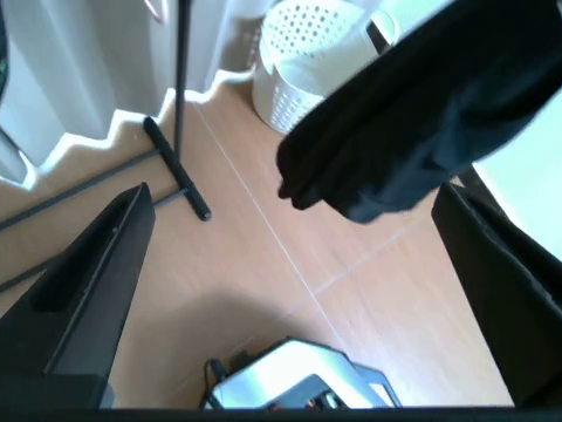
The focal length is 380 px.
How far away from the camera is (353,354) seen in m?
1.22

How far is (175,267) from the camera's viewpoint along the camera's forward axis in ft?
3.84

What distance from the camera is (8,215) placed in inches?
42.71

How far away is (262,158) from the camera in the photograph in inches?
53.92

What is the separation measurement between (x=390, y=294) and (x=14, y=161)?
1.22 metres

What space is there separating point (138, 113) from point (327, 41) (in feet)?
2.33

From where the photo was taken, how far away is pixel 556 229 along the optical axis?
1374mm

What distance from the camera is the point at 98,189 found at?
1176 mm

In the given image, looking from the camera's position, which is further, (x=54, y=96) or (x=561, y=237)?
(x=561, y=237)

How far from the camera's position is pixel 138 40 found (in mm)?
880

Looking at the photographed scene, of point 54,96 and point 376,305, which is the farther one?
point 376,305

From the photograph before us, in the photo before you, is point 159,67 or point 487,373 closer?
point 159,67

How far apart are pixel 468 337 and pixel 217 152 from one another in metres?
1.09

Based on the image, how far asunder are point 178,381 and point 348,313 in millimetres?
566

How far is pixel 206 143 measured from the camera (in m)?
1.33

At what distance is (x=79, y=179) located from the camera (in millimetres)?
1170

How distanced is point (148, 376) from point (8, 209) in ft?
2.09

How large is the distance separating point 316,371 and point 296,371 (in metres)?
0.05

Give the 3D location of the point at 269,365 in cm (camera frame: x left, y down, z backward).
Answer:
(2.9, 38.0, -94.1)

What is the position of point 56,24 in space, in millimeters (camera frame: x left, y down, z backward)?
(434, -362, -719)

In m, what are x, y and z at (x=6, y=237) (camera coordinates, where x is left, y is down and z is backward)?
(0.792, 0.076, -1.066)
